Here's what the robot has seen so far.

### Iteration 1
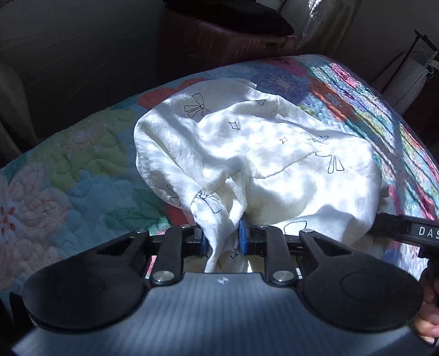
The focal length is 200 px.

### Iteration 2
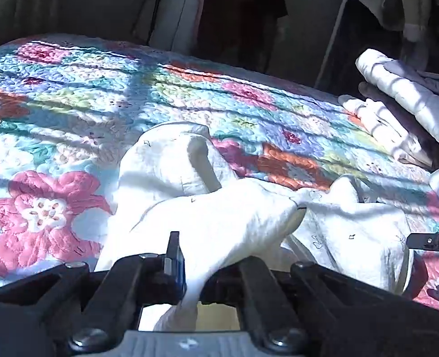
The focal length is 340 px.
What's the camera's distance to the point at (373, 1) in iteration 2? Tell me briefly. Roughly 1129 millimetres from the viewpoint.
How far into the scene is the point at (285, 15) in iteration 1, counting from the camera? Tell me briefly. Looks like 792 millimetres.
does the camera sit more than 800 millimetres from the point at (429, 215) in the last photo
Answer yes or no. No
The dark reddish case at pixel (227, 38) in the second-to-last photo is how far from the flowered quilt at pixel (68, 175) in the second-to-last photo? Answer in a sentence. I get 394 millimetres.
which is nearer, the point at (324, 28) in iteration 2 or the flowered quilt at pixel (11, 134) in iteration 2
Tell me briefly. Looks like the flowered quilt at pixel (11, 134) in iteration 2.
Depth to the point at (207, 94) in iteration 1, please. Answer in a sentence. I'd say 233 millimetres.
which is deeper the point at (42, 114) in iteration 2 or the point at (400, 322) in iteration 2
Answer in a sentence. The point at (42, 114) in iteration 2 is more distant.
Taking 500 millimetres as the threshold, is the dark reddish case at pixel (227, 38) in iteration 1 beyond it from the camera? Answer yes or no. No
